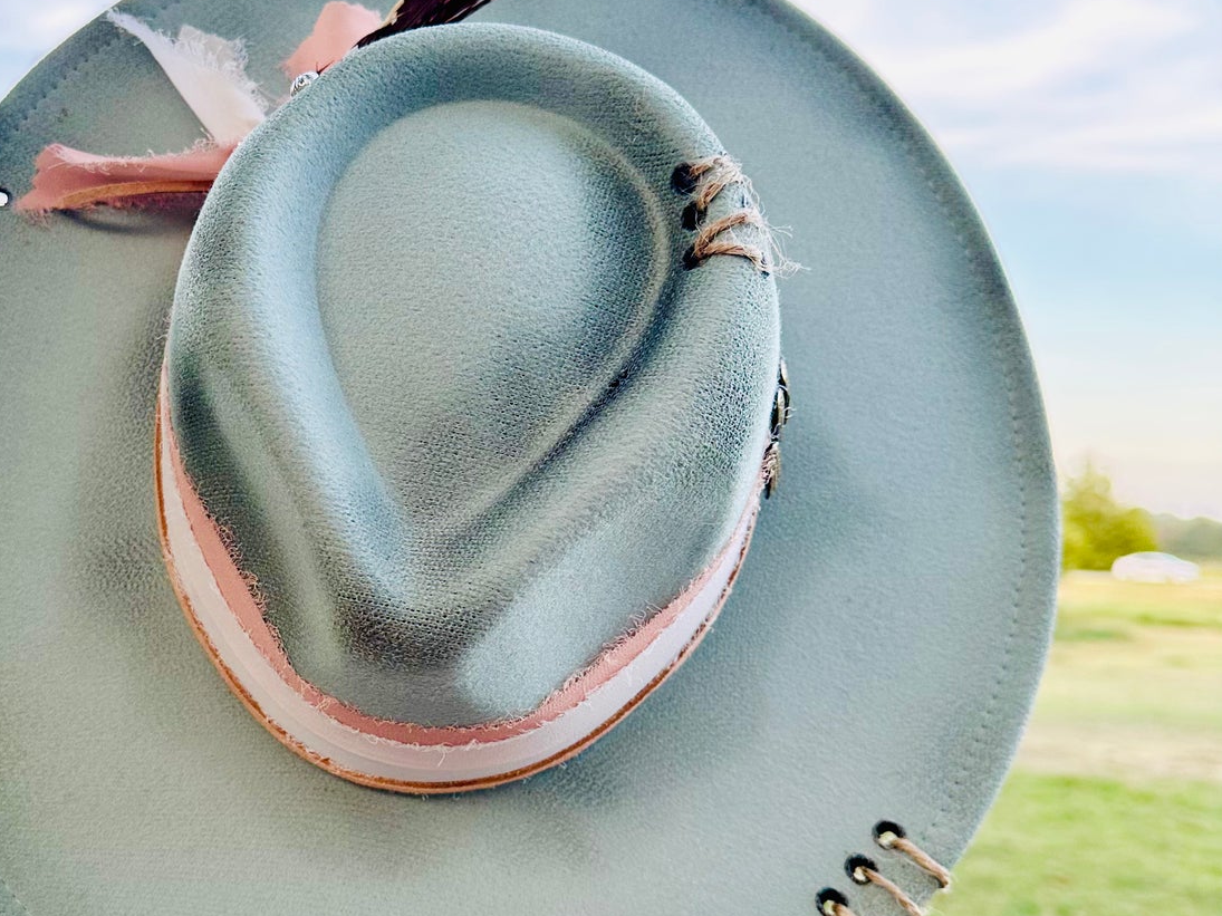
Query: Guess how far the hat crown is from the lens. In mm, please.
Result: 477 millimetres
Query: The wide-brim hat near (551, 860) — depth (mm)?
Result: 544 millimetres
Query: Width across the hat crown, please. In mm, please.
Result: 166 millimetres
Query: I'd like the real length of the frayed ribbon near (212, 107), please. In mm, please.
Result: 136 millimetres
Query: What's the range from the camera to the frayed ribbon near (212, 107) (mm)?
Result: 602 millimetres
